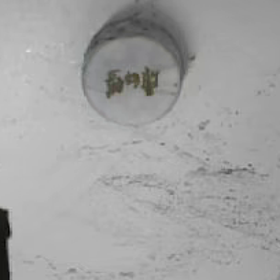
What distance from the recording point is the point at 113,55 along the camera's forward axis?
0.189 m

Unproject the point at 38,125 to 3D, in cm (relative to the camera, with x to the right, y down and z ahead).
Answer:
(-3.1, -0.5, 21.1)

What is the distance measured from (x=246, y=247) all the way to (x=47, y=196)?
6.9cm

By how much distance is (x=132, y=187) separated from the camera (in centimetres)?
21.9

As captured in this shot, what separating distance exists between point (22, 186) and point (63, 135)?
2.3 centimetres

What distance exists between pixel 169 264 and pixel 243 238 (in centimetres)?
2.7

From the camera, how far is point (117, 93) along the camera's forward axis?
0.634 ft

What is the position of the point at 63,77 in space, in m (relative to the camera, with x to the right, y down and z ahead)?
(-0.023, -0.019, 0.204)

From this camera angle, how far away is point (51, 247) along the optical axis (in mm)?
230

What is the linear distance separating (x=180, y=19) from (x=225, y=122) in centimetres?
3.6

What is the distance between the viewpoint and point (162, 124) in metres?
0.210

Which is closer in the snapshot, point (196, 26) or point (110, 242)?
point (196, 26)

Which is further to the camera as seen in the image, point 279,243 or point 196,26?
point 279,243

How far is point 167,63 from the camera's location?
18.9 centimetres

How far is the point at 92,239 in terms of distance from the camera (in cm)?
22.8

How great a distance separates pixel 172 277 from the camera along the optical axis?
0.768 feet
